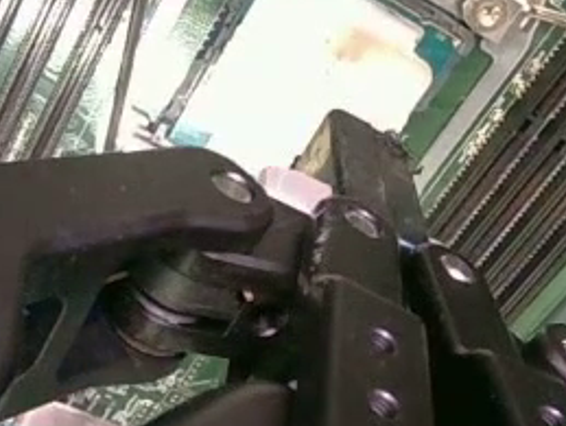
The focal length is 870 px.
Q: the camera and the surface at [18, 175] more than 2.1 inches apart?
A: Yes.
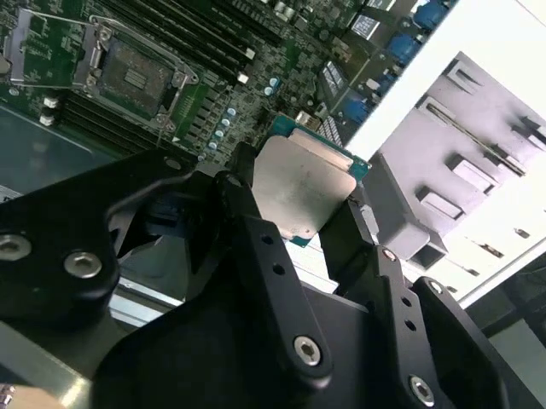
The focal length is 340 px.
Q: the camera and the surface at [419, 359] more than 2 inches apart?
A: Yes.
